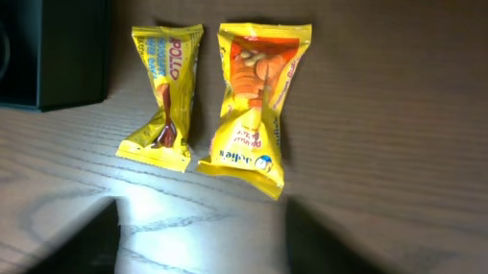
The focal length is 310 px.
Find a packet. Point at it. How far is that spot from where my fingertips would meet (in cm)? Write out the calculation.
Where the fingertips would meet: at (197, 219), depth ≈ 9.5 cm
Packet: at (263, 49), depth ≈ 21.3 cm
Forward = object depth - fingertip depth = 21.3 - 9.5 = 11.8 cm
Right of the fingertips ≈ 4.5 cm
Down from the fingertips ≈ -7.3 cm
Straight-line distance = √(forward² + right² + down²) = √(11.8² + 4.5² + (-7.3)²) = 14.6 cm
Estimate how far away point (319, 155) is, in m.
0.24
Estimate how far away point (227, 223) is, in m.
0.26
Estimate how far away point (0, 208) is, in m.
0.30
